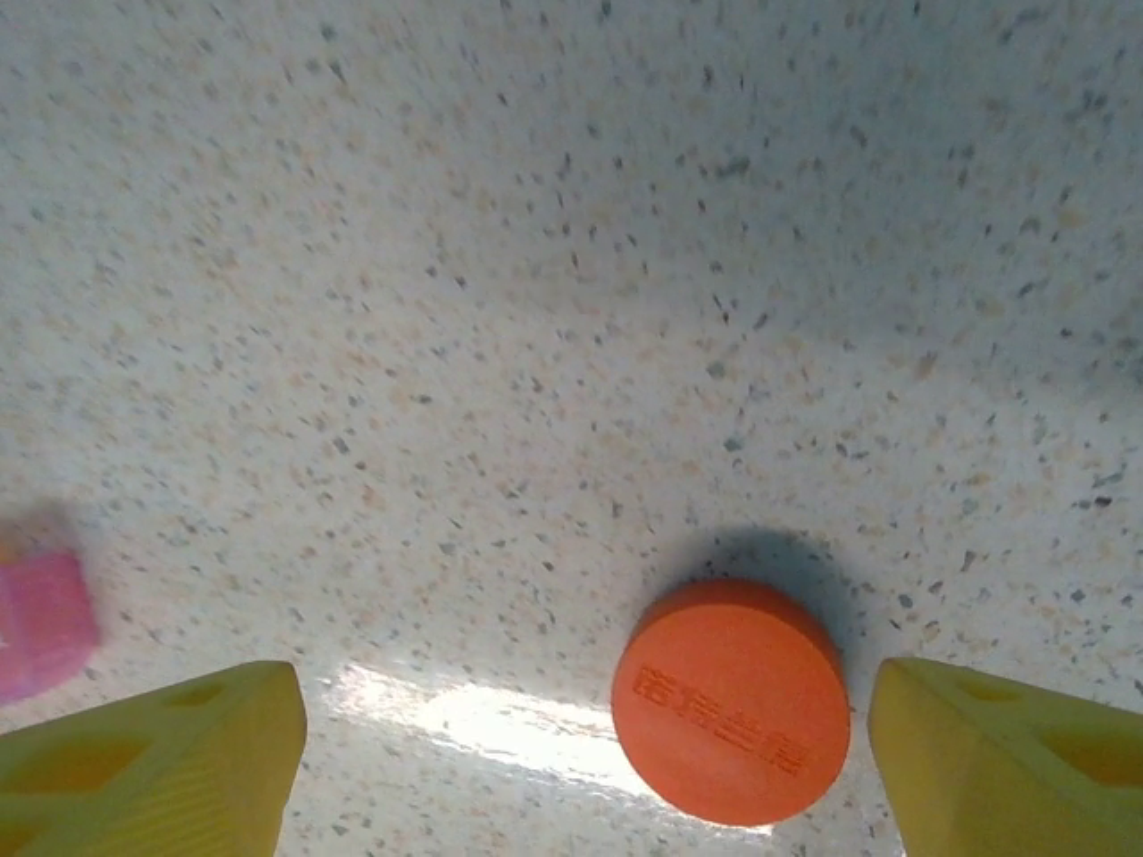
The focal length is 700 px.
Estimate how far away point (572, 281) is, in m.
0.166
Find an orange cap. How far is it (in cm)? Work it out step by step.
Location: (729, 700)
Edge pixels: (611, 702), (847, 702)
Apparent span = 847 - 611 = 236 px
True span ≈ 4.9 cm
Distance = focal length × true span / apparent span = 700 × 4.9 / 236 = 14.5 cm
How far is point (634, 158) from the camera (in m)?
0.159
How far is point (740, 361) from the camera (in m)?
0.157
